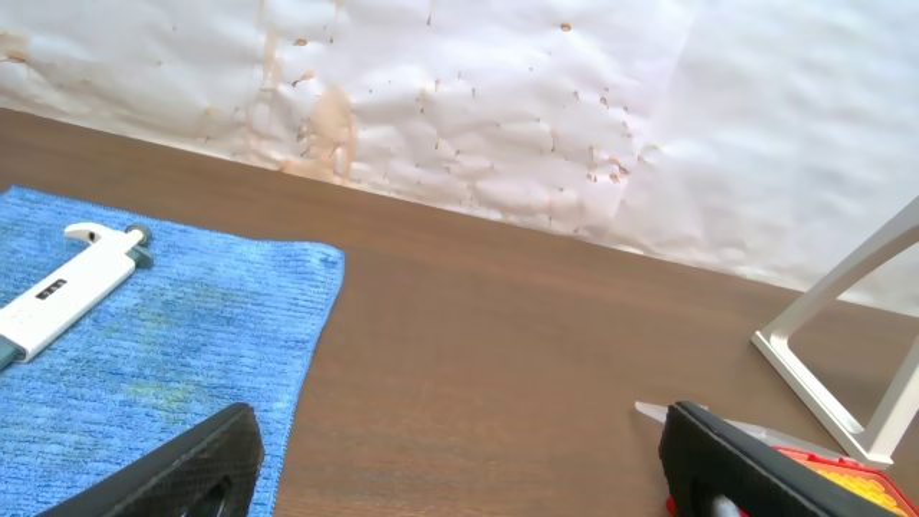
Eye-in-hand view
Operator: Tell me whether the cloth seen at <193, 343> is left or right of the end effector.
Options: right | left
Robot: left
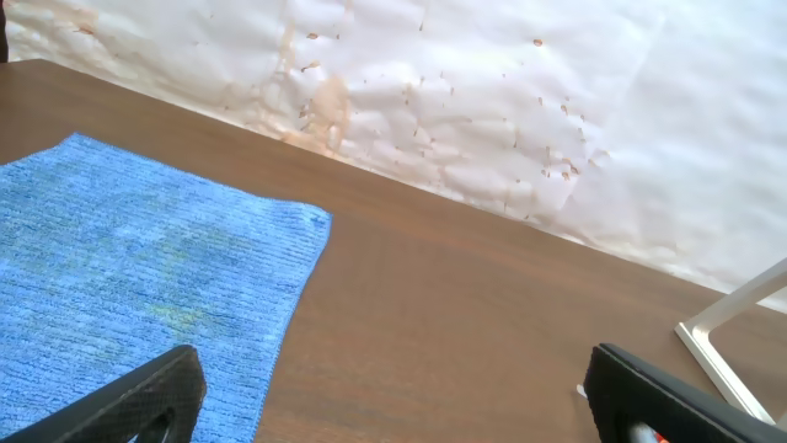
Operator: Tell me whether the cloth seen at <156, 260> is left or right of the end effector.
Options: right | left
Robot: left
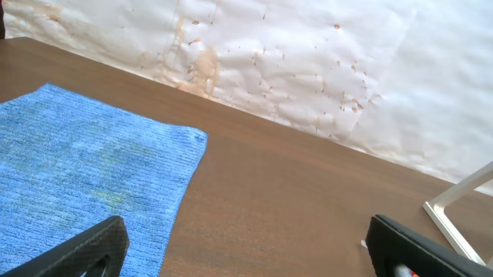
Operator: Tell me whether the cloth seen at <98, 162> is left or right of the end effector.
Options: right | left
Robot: left
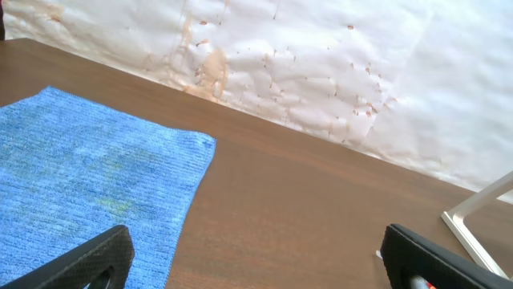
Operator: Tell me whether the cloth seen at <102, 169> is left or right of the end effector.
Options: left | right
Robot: left
